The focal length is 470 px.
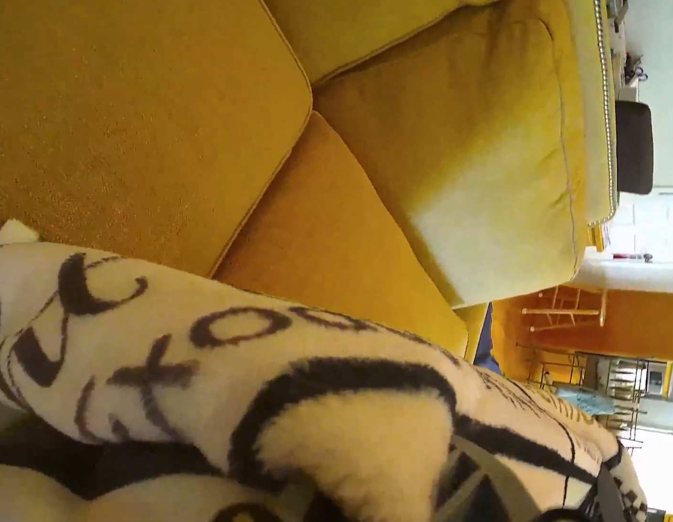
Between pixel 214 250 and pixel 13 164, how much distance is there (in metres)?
0.201

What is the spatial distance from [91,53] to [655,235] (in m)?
3.483

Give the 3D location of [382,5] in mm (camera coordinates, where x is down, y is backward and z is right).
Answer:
(-305, -547, 50)

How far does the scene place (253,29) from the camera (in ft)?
1.603

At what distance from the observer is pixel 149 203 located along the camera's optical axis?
15.55 inches

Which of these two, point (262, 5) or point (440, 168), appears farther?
point (440, 168)

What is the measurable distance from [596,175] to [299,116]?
0.728 meters

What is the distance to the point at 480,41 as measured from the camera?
0.600 metres

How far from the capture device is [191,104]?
42.3 cm

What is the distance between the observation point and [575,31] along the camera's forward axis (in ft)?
2.358

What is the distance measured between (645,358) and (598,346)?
0.364 meters

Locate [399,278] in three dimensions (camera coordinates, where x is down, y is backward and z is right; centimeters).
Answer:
(2.6, -70.6, 9.5)

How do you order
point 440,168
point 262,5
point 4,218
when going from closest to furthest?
point 4,218
point 262,5
point 440,168

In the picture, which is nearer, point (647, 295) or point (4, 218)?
point (4, 218)

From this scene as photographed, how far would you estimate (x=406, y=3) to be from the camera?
0.549 m

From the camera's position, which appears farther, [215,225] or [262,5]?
[262,5]

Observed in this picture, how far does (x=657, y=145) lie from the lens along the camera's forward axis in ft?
7.659

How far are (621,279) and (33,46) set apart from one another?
156.98 inches

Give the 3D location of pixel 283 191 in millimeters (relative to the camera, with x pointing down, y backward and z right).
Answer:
(-82, -554, -63)

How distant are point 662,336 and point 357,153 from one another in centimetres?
352.6

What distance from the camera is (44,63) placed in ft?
1.025

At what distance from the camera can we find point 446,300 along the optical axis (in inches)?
37.85

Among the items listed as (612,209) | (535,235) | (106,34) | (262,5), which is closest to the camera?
(106,34)
